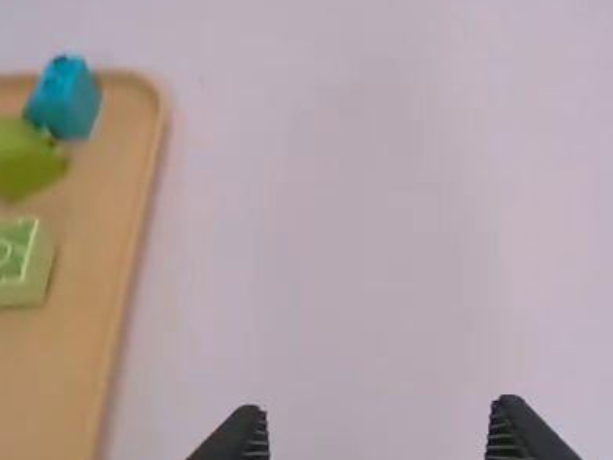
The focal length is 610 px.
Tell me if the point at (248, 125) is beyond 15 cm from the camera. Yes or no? Yes
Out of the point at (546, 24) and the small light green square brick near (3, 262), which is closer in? The small light green square brick near (3, 262)
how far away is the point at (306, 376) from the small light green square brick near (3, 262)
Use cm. 13.2 cm
